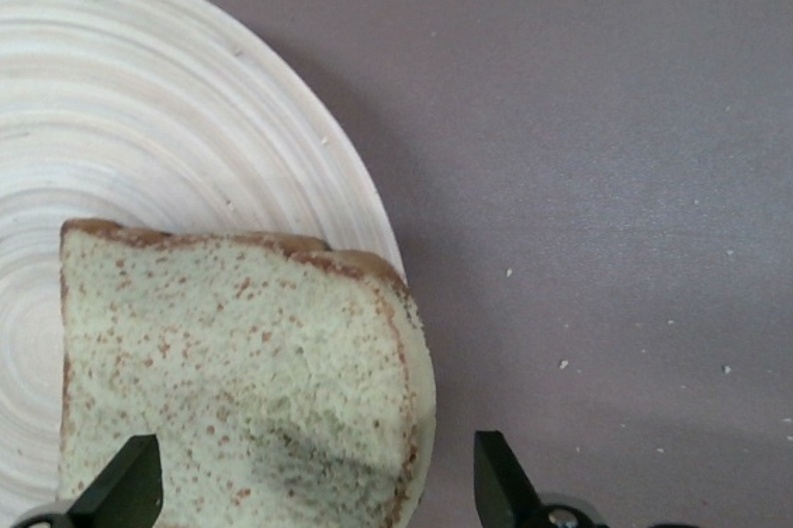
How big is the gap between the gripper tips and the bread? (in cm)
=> 3.9
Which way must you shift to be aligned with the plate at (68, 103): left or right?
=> left
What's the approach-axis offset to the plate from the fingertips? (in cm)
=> 6.5
